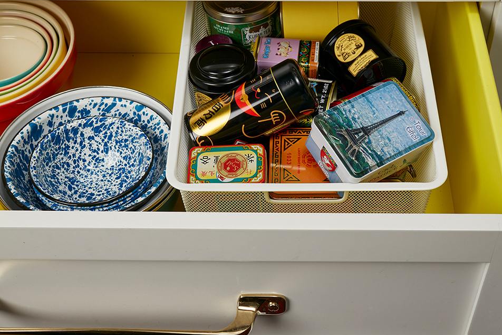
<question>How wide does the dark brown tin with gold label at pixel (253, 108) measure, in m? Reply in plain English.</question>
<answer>The span of the dark brown tin with gold label at pixel (253, 108) from edge to edge is 0.062 m.</answer>
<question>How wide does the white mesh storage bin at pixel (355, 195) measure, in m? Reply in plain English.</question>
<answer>The span of the white mesh storage bin at pixel (355, 195) from edge to edge is 0.295 m.</answer>
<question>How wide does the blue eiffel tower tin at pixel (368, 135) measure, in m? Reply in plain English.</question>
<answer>The span of the blue eiffel tower tin at pixel (368, 135) from edge to edge is 0.092 m.</answer>
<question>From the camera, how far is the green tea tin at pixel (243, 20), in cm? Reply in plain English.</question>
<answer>The green tea tin at pixel (243, 20) appears at a camera distance of 103.9 cm.</answer>
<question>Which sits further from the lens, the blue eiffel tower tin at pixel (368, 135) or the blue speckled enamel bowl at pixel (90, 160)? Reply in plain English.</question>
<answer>Checking the blue speckled enamel bowl at pixel (90, 160) against the blue eiffel tower tin at pixel (368, 135), the farther from the camera turns out to be the blue speckled enamel bowl.</answer>
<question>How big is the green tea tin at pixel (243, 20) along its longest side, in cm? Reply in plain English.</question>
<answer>The estimate for the length of the green tea tin at pixel (243, 20) is 8.9 cm.</answer>
